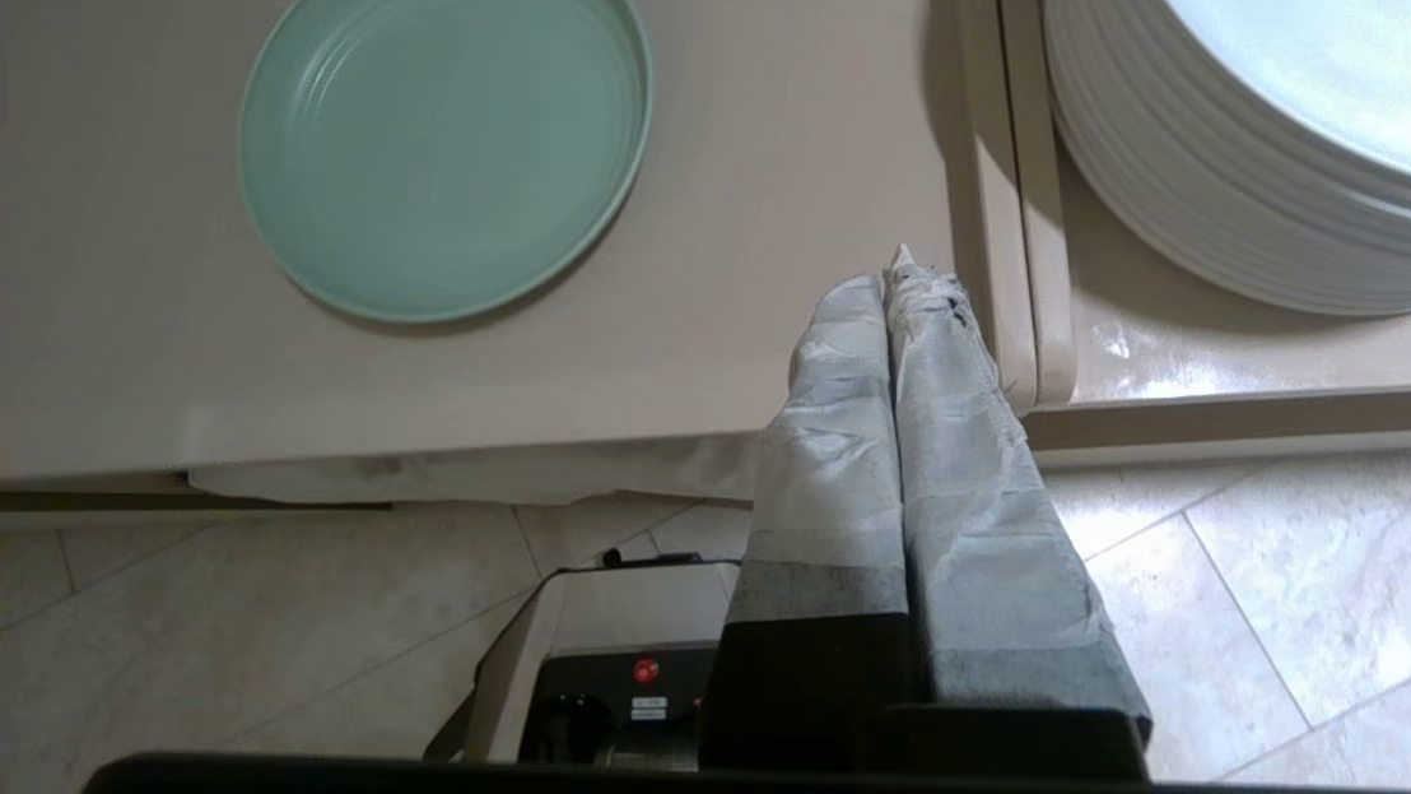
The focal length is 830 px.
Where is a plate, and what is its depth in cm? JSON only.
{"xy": [448, 112], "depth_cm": 36.1}
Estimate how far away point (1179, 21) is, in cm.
20.2
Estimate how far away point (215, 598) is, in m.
1.300
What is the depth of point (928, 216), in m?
0.334
